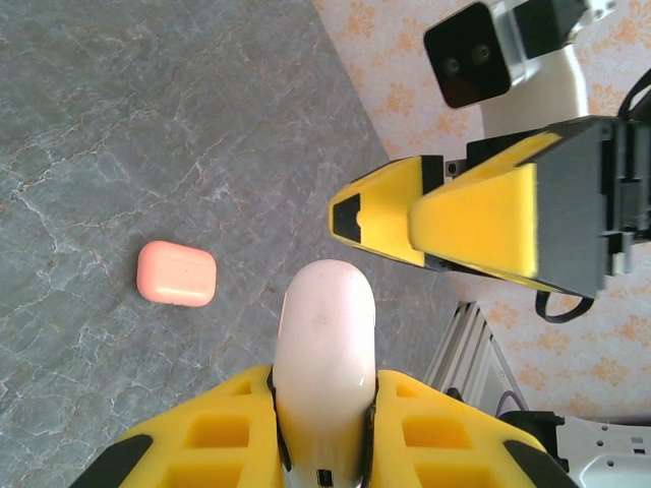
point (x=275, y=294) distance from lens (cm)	37.9
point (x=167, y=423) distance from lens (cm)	6.6
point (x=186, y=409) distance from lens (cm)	7.1
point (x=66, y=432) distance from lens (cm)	22.9
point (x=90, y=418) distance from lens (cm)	24.0
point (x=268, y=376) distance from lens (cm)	8.3
